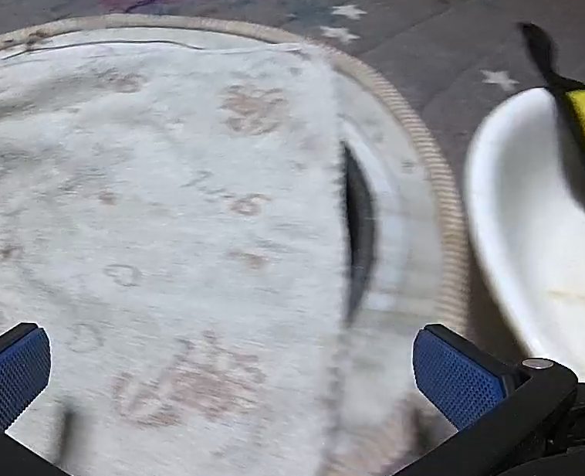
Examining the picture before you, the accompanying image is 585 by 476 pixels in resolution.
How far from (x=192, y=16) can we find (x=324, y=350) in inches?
10.07

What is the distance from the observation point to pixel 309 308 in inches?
8.21

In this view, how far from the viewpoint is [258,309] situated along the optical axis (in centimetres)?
20.6

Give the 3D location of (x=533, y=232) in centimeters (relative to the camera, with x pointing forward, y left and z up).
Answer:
(23.5, -10.5, 0.1)

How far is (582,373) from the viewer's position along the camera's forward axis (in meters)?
0.183

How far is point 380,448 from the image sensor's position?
0.565ft

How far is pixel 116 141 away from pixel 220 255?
85mm

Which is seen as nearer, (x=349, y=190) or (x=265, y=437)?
(x=265, y=437)

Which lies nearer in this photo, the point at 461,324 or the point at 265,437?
the point at 265,437

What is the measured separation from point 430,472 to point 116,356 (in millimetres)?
139

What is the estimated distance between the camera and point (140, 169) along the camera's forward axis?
0.249m

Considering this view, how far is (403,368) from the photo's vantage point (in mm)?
196

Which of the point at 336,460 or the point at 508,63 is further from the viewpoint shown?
the point at 508,63

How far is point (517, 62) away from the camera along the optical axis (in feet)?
1.187

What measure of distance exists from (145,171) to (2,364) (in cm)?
15.0

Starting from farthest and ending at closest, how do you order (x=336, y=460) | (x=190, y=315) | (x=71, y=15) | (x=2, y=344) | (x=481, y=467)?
(x=71, y=15)
(x=190, y=315)
(x=336, y=460)
(x=2, y=344)
(x=481, y=467)

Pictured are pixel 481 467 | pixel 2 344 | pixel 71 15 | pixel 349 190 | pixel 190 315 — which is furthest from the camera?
pixel 71 15

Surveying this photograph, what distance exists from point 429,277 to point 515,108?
0.085 meters

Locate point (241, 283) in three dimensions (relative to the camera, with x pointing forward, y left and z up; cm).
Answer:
(21.4, 1.9, -1.7)

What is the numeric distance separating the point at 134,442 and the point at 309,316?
77 millimetres

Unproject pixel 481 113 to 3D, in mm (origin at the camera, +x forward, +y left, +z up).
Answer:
(311, -109, 68)

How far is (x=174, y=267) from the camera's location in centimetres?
21.5

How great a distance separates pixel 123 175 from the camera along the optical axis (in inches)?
9.67
